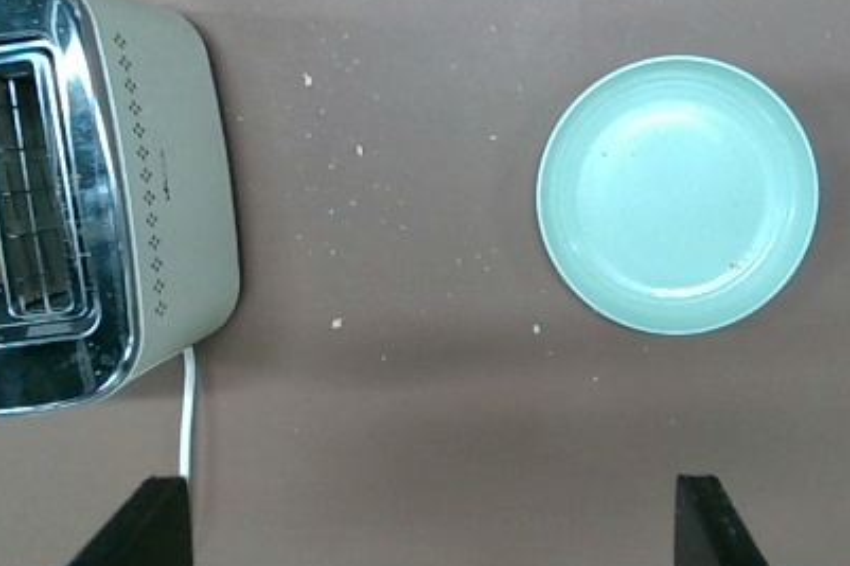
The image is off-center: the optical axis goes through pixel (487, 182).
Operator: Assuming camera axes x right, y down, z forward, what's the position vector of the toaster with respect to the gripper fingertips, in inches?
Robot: -8.2, -4.4, 10.8
